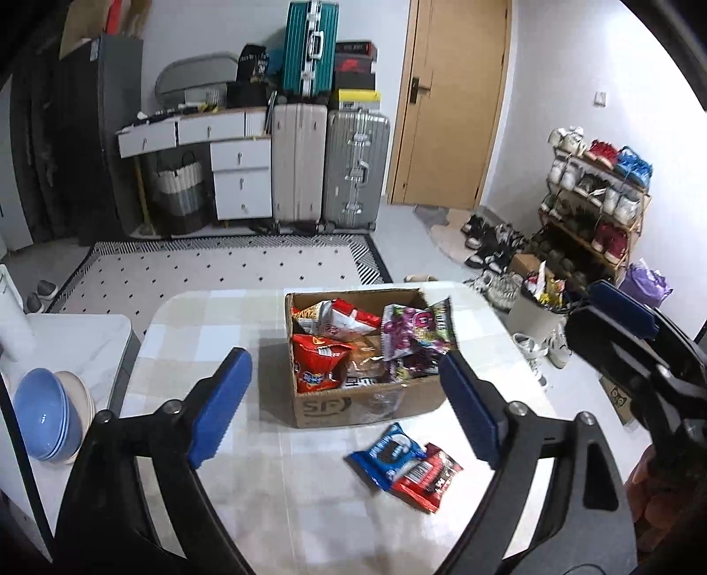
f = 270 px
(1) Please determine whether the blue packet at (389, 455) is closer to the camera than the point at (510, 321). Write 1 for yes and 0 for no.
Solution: 1
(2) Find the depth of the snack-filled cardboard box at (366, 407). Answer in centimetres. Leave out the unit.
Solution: 30.5
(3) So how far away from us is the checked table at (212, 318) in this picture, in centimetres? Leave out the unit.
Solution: 47.1
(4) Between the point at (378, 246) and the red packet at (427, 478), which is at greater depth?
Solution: point at (378, 246)
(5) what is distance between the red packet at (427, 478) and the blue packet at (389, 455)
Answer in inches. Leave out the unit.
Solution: 2.4
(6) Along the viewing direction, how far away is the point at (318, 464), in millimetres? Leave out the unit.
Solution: 292
